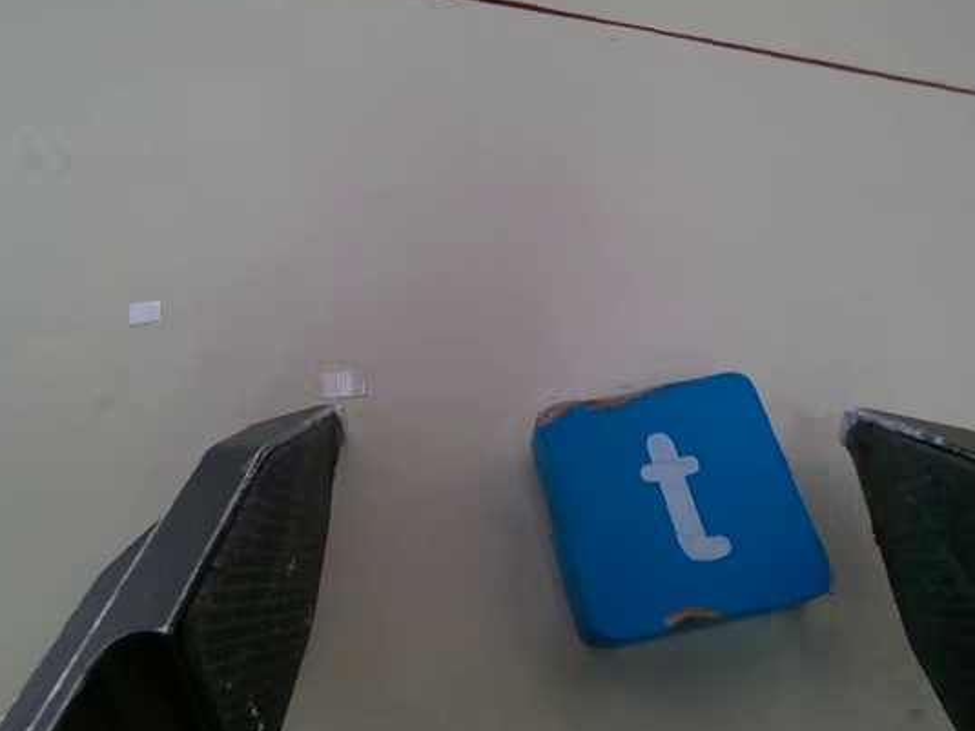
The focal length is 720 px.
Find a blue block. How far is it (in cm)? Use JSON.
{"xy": [684, 529], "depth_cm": 9.1}
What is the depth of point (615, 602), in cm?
8.6
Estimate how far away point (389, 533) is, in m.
0.10
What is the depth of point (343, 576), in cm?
9.4
